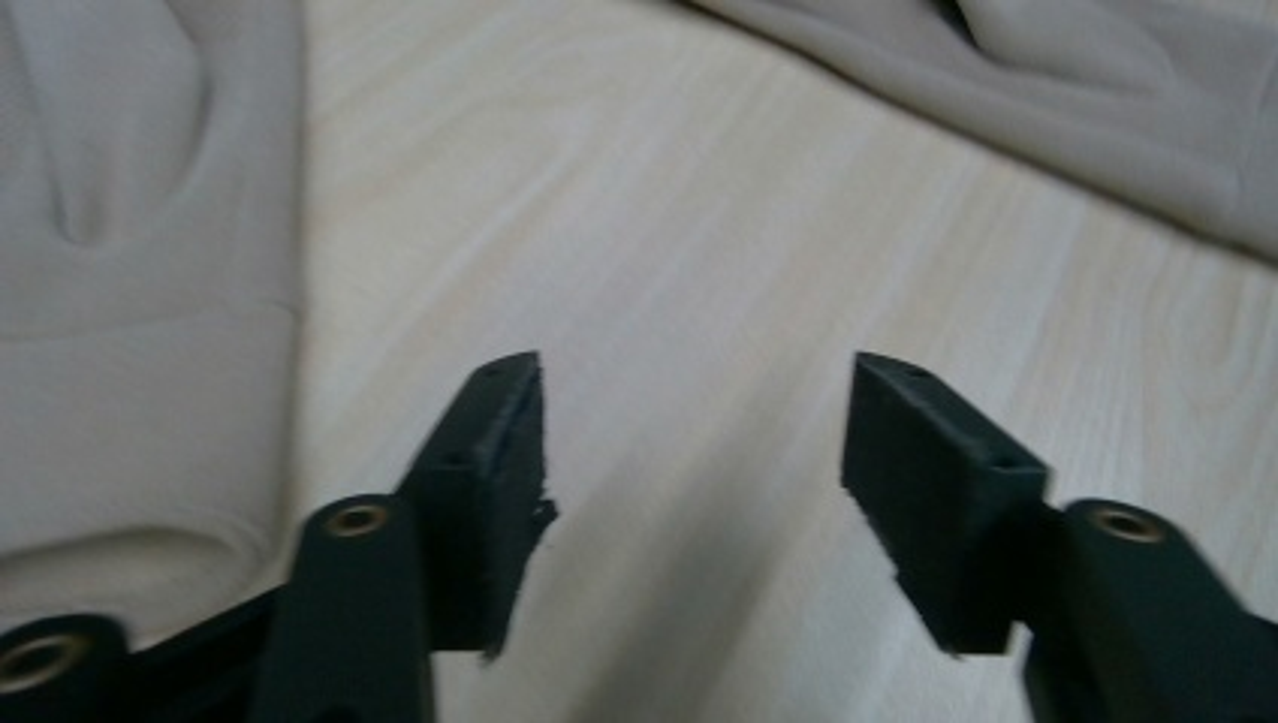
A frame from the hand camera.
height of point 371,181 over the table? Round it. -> 0 cm
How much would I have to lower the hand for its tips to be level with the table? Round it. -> 3 cm
